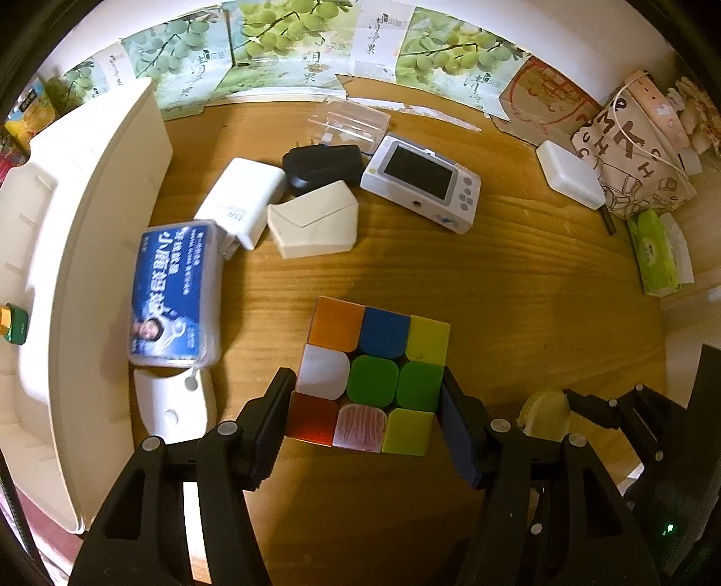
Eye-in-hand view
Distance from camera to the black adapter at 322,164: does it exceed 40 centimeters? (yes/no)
no
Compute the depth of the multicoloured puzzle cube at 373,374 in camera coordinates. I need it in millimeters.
96 millimeters
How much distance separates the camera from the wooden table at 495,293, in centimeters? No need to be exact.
21 centimeters
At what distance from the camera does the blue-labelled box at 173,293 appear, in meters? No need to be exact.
0.13 meters
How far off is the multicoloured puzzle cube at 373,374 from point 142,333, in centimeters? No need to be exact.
13 centimeters
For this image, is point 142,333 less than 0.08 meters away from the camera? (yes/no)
no
